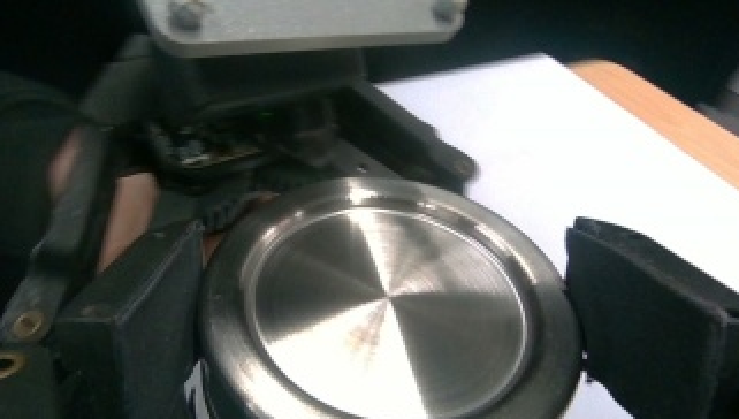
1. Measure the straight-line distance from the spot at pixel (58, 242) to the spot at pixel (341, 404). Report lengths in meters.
0.074m
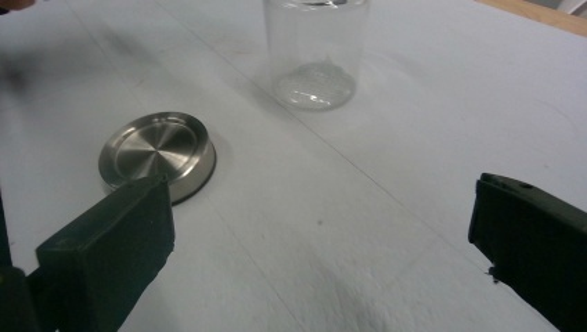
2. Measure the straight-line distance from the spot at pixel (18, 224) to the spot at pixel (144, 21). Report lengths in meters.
0.271m
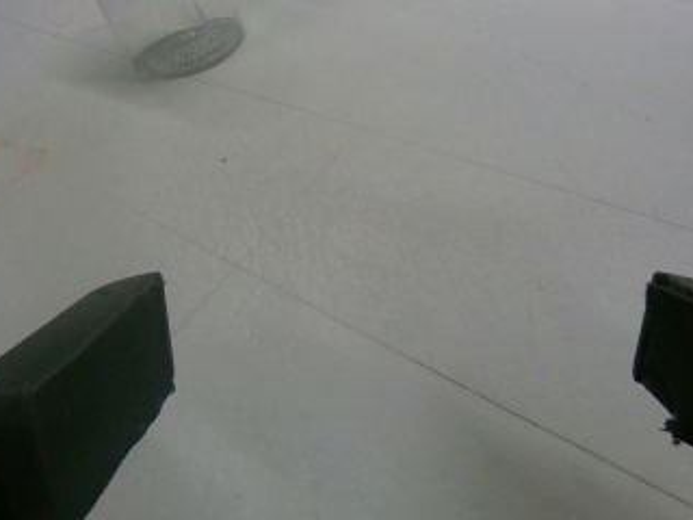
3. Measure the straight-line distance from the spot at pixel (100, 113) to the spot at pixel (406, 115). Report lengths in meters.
0.178m
